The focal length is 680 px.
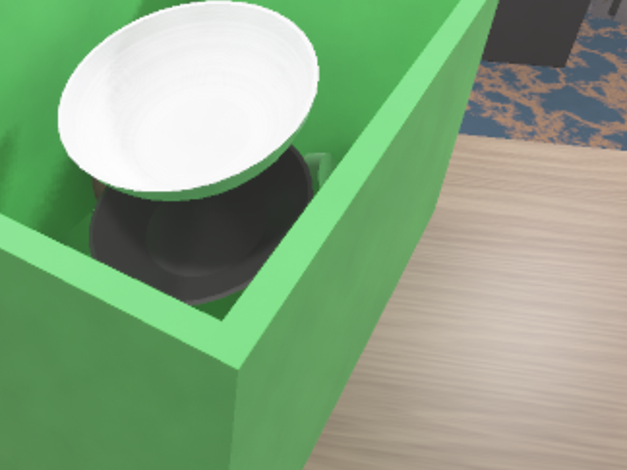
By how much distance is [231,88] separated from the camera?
454 mm

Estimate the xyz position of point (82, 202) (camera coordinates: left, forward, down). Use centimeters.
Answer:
(19.0, 53.7, -2.7)

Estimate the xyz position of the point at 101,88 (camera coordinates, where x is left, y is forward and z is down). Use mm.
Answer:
(141, 431, -98)

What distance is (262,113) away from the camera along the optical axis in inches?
17.25

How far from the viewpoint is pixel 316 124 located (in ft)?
1.961

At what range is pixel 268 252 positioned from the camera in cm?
38.7

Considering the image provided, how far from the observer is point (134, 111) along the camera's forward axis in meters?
0.444

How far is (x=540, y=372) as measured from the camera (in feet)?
1.669

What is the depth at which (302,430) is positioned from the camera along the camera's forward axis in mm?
368

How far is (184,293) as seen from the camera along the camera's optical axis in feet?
1.239

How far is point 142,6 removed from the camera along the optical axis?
0.510m
